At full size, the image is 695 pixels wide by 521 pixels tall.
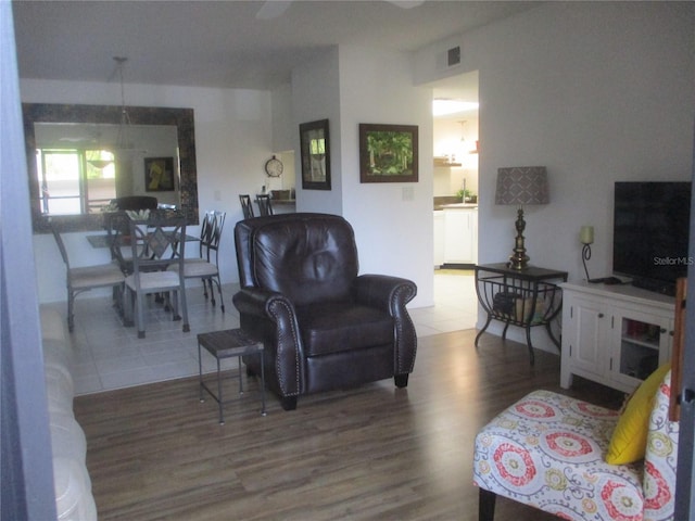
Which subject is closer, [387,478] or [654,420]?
[654,420]

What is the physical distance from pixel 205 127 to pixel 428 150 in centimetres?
312

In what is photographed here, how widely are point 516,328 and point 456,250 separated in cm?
369

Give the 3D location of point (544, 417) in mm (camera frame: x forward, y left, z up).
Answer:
(2156, -721, -574)

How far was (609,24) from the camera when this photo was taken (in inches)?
149

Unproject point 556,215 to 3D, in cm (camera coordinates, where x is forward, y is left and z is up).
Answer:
(433, -154, 33)

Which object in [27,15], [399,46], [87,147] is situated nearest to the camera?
[27,15]

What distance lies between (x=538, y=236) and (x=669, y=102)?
1373 mm

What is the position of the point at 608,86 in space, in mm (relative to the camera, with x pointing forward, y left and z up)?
(3818, -1693, 1130)

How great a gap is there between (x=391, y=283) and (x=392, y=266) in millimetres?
2249

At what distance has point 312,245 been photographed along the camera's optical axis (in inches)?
156

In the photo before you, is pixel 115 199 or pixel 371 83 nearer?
pixel 371 83

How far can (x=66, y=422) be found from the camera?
182 centimetres

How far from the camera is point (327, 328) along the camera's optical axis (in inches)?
132

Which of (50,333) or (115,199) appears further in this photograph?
(115,199)

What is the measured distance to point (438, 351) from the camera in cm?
452

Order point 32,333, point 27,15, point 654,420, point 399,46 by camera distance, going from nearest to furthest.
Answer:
1. point 32,333
2. point 654,420
3. point 27,15
4. point 399,46

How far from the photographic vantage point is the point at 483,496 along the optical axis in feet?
6.97

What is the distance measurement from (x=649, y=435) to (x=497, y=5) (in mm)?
3547

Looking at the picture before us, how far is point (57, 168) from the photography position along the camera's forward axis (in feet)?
22.5

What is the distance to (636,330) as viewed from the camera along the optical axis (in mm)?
3297

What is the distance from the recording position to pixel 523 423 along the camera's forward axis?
2.10 m

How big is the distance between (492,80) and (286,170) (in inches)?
154
